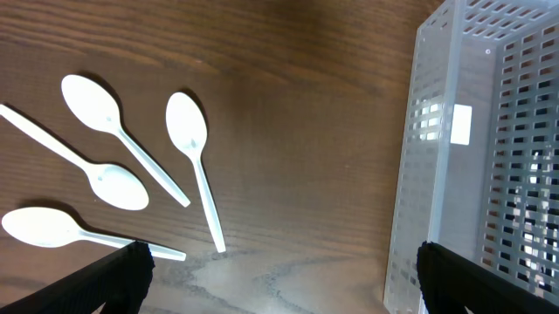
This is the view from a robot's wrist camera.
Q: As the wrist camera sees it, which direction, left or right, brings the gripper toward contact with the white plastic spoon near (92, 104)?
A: Left
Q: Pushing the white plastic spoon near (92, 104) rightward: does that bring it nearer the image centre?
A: Yes
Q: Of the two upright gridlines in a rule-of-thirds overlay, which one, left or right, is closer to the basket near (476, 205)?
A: Right
